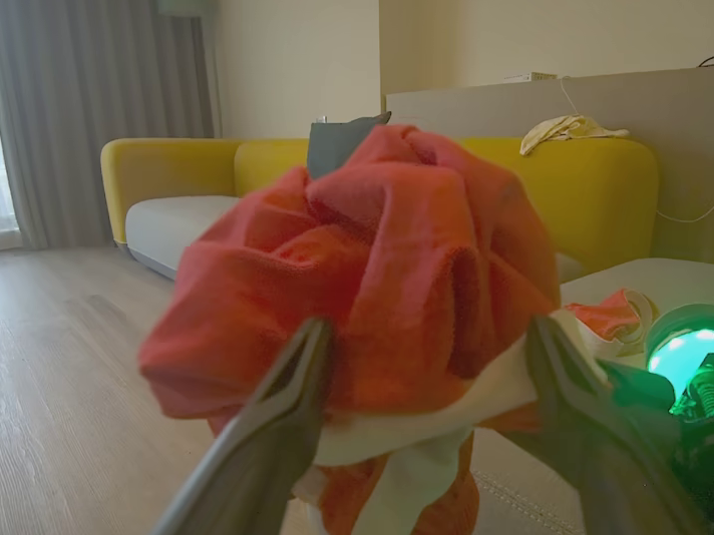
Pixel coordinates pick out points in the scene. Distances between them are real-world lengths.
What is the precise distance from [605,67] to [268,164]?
1614 mm

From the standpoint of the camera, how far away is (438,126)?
1.914m

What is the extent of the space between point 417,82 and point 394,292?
8.271 ft

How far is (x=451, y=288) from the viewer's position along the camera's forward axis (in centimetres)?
10.0

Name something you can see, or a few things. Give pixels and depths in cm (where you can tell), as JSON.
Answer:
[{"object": "yellow sofa", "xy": [588, 177], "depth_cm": 125.2}, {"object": "garment", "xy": [377, 256]}]

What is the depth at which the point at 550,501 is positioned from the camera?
405 mm

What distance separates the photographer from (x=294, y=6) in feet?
9.004

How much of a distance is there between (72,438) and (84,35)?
2.899m

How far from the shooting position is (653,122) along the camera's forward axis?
4.385 ft

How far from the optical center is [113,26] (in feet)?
10.848

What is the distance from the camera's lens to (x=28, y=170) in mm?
3214

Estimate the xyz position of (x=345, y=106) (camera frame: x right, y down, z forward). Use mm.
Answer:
(-54, -826, 2569)

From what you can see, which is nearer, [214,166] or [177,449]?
[177,449]

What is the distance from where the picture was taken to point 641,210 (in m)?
1.303

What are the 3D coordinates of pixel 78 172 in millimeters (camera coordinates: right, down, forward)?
(-1707, -589, 3354)

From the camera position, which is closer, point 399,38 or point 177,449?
point 177,449

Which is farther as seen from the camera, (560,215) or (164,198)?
(164,198)

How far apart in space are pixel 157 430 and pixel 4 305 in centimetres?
135.1
